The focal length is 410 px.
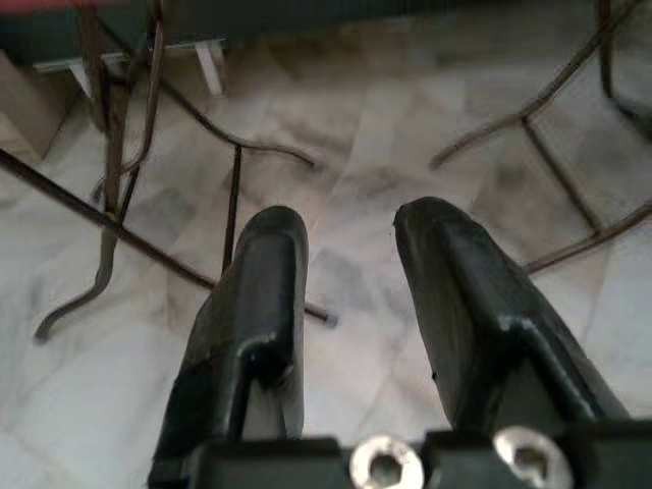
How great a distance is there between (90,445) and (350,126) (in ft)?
3.257

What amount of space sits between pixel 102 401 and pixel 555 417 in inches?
37.67

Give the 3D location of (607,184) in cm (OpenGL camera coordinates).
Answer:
(66.5, 13.0, -96.3)

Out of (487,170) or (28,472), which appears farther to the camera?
(487,170)

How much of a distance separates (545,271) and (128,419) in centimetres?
91.0

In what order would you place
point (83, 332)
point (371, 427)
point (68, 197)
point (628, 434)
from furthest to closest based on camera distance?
point (83, 332), point (371, 427), point (68, 197), point (628, 434)

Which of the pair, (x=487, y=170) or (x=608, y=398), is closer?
(x=608, y=398)

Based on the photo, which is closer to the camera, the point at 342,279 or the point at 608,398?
the point at 608,398

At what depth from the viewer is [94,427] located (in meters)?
0.806

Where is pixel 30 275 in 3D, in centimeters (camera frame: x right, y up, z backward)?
(-74.9, -9.0, -103.0)

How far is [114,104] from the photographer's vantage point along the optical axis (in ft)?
2.053

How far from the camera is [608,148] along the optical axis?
1048mm

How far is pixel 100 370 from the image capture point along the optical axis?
34.06 inches

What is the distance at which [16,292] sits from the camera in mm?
1003

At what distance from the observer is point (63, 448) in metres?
0.791

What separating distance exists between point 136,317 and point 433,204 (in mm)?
969

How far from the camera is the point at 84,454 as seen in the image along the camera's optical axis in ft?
2.560

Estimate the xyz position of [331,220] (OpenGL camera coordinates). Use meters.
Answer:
(0.013, 0.048, -1.009)

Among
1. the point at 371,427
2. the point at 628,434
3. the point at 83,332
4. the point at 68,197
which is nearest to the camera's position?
the point at 628,434

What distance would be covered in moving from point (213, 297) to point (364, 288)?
0.838 m

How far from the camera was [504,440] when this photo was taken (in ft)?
0.192

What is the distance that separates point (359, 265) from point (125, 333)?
0.542m

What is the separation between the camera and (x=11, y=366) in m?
0.895
